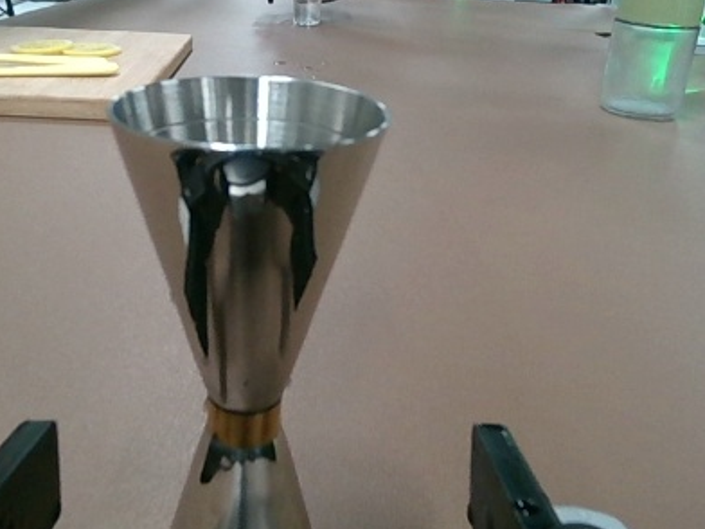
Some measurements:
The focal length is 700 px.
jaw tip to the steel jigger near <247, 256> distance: 7.6cm
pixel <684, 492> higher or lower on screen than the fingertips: lower
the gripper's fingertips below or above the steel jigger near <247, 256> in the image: below
